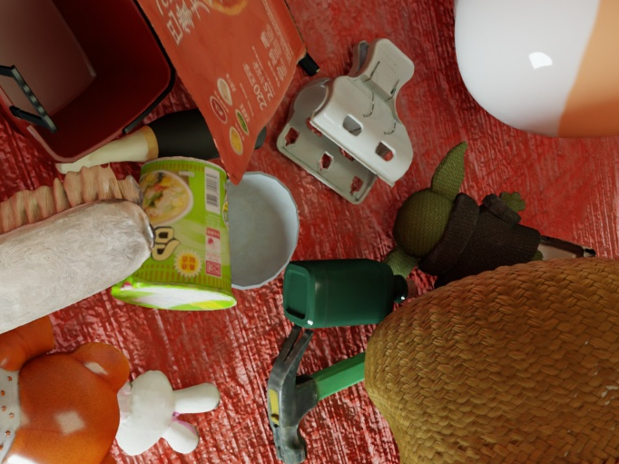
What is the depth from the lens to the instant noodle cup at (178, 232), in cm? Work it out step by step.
Edge pixels: (173, 156), (173, 310)
Physical size parallel to the image plane ≈ 12.3 cm
Size in the image = 310 − 156 = 154 px
Focal length ≈ 830 px
Distance = focal length × physical size ÷ size in the image = 830 × 12.3 ÷ 154 = 66.3 cm
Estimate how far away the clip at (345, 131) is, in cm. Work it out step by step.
Edge pixels: (358, 43), (358, 204)
Physical size parallel to the image plane ≈ 15.3 cm
Size in the image = 204 − 43 = 161 px
Distance = focal length × physical size ÷ size in the image = 830 × 15.3 ÷ 161 = 78.9 cm
